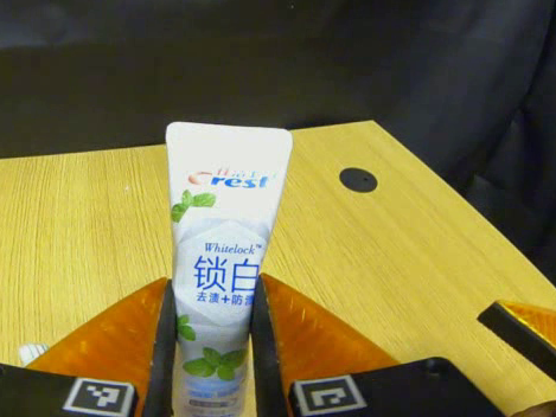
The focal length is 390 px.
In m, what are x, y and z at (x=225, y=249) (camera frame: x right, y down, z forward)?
(-0.017, 0.016, 0.124)

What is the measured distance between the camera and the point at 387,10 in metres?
0.45

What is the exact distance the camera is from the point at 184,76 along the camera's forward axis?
41.4 cm

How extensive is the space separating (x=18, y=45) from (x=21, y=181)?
7.23 inches

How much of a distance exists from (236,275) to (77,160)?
388 mm

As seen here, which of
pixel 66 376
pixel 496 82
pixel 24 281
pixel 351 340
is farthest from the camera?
pixel 496 82

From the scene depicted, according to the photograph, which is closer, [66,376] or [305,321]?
[66,376]

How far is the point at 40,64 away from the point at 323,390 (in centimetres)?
41.6

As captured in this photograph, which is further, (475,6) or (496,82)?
(496,82)

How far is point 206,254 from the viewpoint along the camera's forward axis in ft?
0.41

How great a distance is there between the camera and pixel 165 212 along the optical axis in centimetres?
39.4

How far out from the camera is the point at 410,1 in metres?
0.45

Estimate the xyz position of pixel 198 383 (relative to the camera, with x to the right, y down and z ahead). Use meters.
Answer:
(-0.028, 0.083, 0.139)

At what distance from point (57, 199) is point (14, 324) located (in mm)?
176

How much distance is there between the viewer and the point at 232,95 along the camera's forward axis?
46.7 cm

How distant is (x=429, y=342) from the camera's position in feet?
1.07

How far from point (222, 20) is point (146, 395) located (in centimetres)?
41.9

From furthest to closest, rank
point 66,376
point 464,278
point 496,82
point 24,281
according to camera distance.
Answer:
point 496,82, point 464,278, point 24,281, point 66,376

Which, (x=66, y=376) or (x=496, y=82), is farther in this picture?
(x=496, y=82)

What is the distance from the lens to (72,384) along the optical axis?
2.77 inches

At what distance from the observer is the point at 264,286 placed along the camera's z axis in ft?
0.48

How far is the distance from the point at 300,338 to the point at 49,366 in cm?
7.2

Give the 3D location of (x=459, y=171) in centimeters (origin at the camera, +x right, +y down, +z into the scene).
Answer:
(40.0, -7.3, 76.5)
